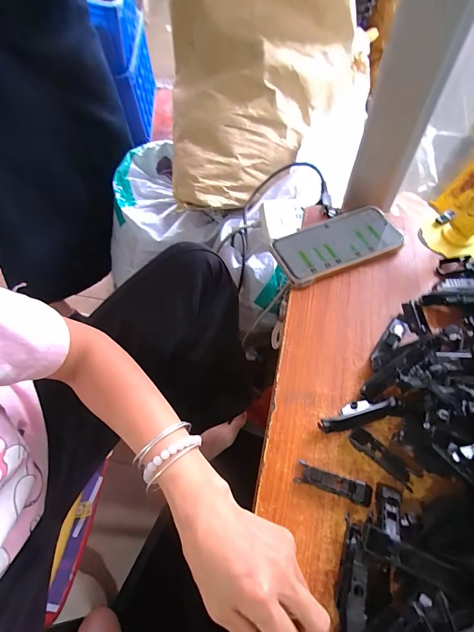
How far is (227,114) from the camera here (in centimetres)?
64.6

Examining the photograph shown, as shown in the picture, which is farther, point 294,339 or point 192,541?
point 294,339

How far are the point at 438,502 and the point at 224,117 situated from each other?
67.4 cm

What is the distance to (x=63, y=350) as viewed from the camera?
0.29 metres

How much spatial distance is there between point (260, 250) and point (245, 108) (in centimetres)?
26.6

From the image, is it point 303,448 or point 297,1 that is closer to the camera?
point 303,448

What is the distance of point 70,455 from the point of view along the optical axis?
17.06 inches

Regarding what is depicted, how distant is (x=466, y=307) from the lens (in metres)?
0.38

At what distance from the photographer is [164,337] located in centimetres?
39.0

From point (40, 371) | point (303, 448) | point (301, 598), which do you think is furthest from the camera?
point (303, 448)

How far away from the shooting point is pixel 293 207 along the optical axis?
632 mm

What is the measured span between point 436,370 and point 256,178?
1.596ft

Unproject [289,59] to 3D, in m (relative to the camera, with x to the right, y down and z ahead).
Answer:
(0.091, -0.438, 0.620)

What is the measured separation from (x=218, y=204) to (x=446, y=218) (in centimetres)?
38.2

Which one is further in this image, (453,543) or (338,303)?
(338,303)

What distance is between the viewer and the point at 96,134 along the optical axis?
83.4 cm

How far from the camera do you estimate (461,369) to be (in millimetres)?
302

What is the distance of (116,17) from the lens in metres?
1.32

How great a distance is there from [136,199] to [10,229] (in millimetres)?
616

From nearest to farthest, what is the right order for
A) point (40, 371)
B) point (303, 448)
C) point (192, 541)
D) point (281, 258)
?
point (192, 541)
point (40, 371)
point (303, 448)
point (281, 258)

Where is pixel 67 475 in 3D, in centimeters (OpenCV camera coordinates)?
(-22.4, 21.4, 42.6)

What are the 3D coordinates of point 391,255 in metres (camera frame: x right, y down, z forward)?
(0.206, -0.077, 0.453)

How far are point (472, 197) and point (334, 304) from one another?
19.8 cm
